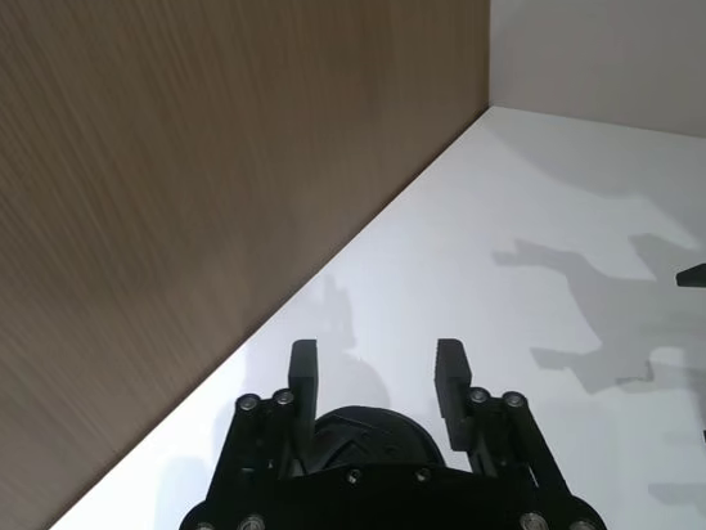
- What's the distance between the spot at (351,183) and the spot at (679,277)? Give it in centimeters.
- I'd say 35.3 centimeters.
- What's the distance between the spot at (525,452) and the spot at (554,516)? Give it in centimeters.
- I'd say 2.2 centimeters.
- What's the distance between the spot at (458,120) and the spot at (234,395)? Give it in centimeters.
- I'd say 48.5 centimeters.
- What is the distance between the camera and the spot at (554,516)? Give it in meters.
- It's about 0.125 meters away.
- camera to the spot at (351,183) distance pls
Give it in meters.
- It's 0.553 meters away.
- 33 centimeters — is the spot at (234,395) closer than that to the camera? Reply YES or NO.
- NO
